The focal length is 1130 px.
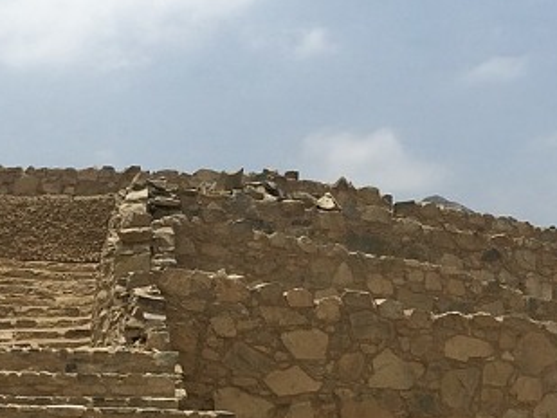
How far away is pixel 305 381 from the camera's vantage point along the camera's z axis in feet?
30.0

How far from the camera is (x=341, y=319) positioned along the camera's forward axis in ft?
30.5

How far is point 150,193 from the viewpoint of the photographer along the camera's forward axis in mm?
12414

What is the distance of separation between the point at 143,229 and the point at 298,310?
250cm

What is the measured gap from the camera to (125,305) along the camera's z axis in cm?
983

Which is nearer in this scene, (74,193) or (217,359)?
(217,359)

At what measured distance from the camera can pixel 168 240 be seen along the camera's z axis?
1102cm

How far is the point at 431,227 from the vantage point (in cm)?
1499

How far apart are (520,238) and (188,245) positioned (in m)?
5.44

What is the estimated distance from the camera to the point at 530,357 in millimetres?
9487

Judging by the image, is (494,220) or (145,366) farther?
(494,220)

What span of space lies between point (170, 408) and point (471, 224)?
8.44 m

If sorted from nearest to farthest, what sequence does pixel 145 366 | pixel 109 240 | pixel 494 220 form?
1. pixel 145 366
2. pixel 109 240
3. pixel 494 220

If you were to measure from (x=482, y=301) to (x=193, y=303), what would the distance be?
481cm

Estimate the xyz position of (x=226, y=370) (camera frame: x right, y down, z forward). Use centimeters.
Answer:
(-44, 132, 921)

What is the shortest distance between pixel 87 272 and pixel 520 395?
625 centimetres

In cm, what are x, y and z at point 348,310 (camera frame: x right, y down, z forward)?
(54, 83, 930)

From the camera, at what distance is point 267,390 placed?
30.0ft

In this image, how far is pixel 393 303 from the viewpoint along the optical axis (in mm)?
9465

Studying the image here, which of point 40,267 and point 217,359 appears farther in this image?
point 40,267

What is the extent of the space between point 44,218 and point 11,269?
1.63 meters

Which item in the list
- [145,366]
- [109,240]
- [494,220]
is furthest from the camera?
[494,220]

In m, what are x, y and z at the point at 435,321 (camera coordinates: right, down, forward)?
(1.24, 0.93, 9.45)
